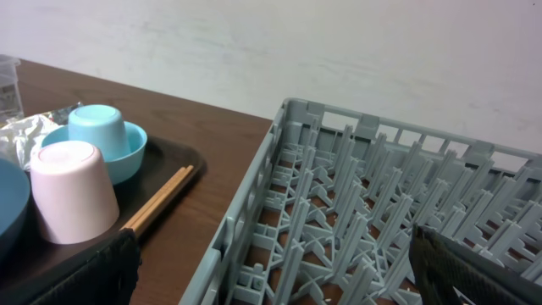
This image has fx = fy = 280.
The light blue bowl at <123, 166> sits on which side of the fingers, left or right?
Answer: Left
What translation of the gripper, in its own frame, lands the fingertips on the brown tray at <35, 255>?
Answer: Left 21.9 cm / down 12.3 cm / forward 11.8 cm
From this vantage point, how far off is the light blue bowl at <123, 166>?
Answer: 33.7 cm
